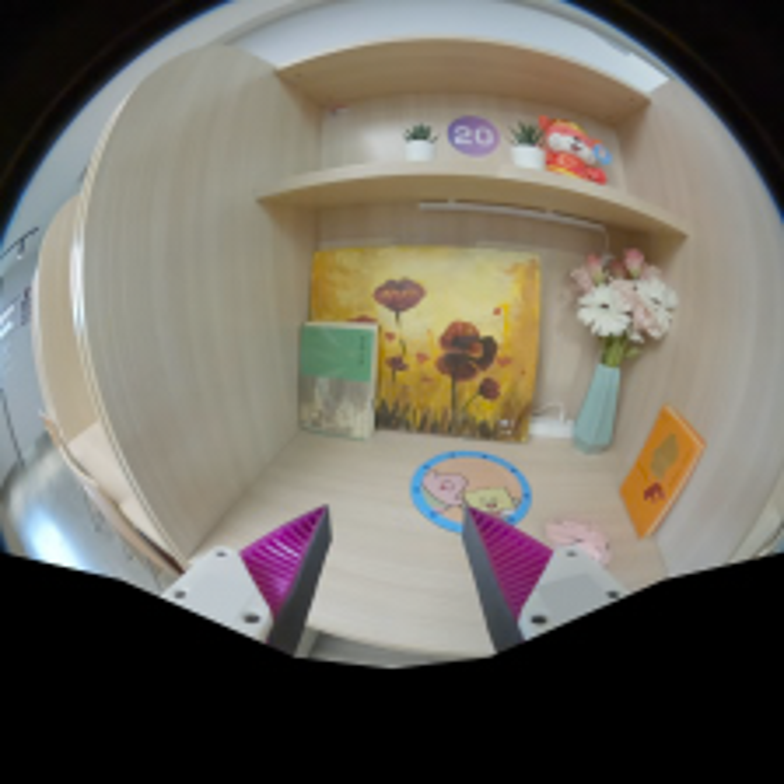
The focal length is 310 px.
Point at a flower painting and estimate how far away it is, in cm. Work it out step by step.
Pixel: (460, 348)
Edges: (425, 246), (425, 432)
Apparent span = 432 - 246 = 186 px
Actual span ≈ 39.3 cm
Distance = focal length · actual span / apparent span = 310 · 39.3 / 186 = 65.5 cm
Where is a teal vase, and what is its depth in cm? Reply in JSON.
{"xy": [593, 425], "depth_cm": 52.6}
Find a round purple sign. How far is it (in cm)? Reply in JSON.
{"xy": [460, 138], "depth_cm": 47.3}
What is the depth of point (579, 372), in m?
0.633
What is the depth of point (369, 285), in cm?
62.5
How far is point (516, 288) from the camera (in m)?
0.548
